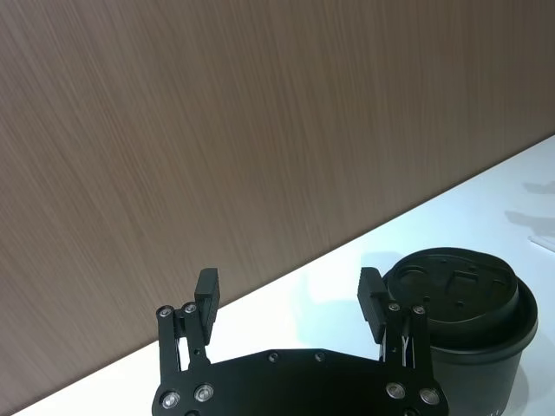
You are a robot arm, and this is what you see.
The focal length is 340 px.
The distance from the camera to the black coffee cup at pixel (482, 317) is 179 mm.
